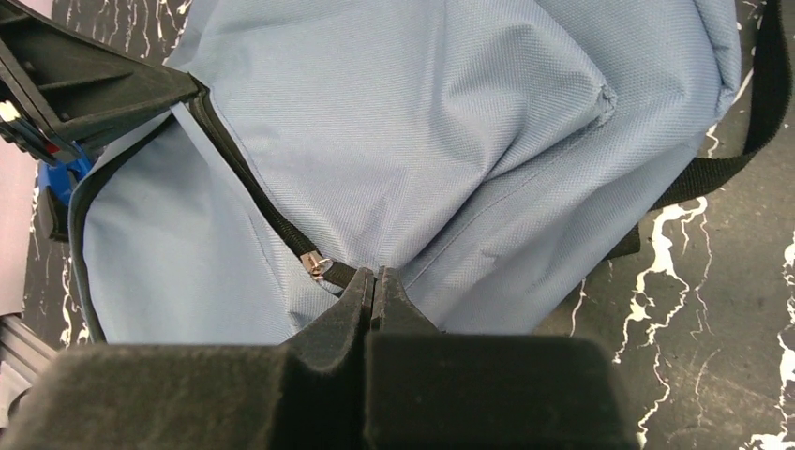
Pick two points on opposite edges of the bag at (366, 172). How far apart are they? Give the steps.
Real size ~ 42.3 cm
Edge pixels: (92, 172), (736, 172)
Size in the image = 736 - 92 = 644 px
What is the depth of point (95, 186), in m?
0.314
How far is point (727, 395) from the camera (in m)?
0.202
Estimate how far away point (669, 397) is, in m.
0.214
